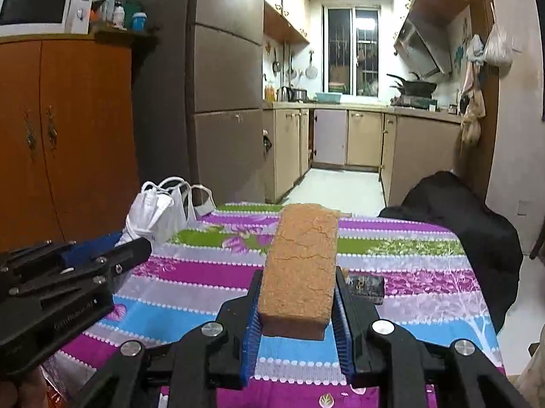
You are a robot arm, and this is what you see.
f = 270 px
**Question:** Give the true size of the tan sponge block along its longest axis. Round it. Reply in plain English.
**Answer:** Estimated 6cm.

**Question:** how wide would u say the tan sponge block is
Round it. Reply in plain English.
**Answer:** That'd be about 3cm.

**Question:** please estimate depth for the black bag
Round it. Reply in plain English.
**Answer:** The depth is 122cm.

